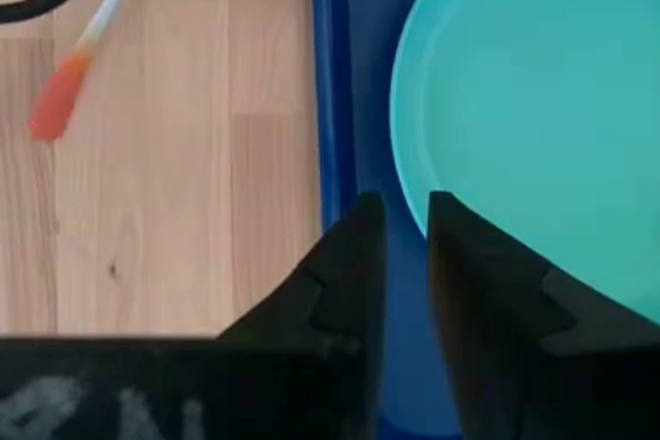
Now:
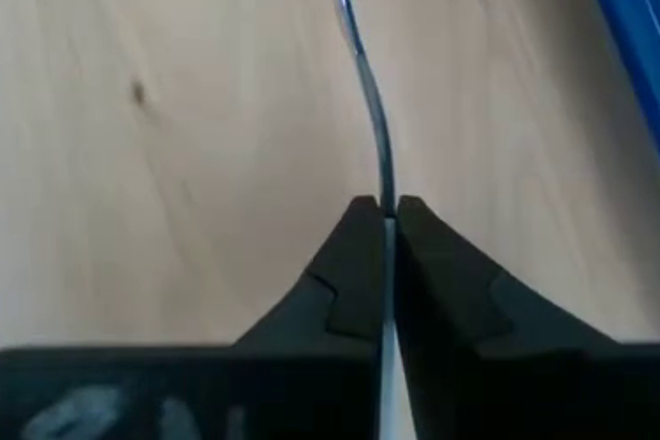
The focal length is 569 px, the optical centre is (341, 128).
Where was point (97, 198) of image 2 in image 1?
out of view
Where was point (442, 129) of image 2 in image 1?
out of view
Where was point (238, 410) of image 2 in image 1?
on the gripper
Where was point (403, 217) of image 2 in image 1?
on the gripper
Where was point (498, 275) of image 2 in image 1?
on the gripper
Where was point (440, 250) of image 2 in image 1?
on the gripper
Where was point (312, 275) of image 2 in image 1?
on the gripper
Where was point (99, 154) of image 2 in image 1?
out of view
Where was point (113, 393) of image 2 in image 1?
on the gripper
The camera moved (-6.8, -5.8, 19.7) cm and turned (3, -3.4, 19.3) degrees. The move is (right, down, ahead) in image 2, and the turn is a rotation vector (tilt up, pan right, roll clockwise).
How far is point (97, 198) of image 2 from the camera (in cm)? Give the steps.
In image 1: out of view, so can't triangulate
Estimated depth ≈ 12.6 cm
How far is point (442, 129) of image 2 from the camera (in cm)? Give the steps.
In image 1: out of view, so can't triangulate
Estimated depth ≈ 13.3 cm
